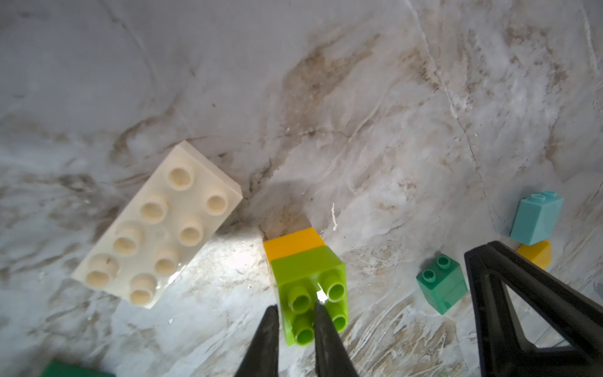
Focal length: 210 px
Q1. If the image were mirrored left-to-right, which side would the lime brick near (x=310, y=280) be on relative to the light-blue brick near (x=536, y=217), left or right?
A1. right

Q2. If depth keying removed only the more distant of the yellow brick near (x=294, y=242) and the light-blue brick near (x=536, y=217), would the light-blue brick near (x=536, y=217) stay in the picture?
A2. no

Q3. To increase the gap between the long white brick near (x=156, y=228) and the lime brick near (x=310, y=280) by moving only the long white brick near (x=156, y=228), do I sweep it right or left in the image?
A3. left

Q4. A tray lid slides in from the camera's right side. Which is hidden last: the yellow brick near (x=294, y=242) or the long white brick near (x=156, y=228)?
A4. the long white brick

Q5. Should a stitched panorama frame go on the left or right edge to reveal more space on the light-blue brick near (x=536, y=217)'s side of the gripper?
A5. right

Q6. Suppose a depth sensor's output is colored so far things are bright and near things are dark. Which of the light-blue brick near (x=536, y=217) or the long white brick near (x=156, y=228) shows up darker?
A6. the long white brick

